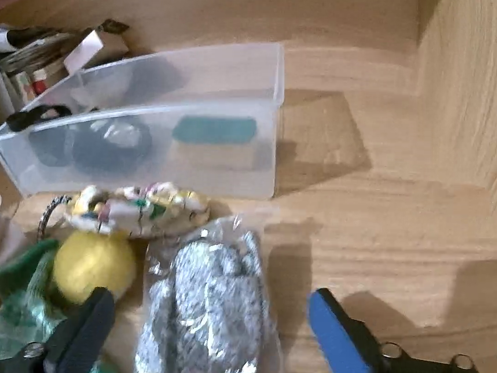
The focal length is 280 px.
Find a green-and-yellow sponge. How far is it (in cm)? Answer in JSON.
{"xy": [214, 131], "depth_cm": 15.9}
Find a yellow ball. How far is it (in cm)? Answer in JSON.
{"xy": [94, 266], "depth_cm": 12.7}
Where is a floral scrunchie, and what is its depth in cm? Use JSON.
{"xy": [140, 211], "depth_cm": 13.5}
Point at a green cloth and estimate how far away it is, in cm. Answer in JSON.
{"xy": [21, 315], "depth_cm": 12.2}
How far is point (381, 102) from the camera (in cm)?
27.5
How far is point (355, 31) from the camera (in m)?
0.281
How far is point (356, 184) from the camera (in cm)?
18.7
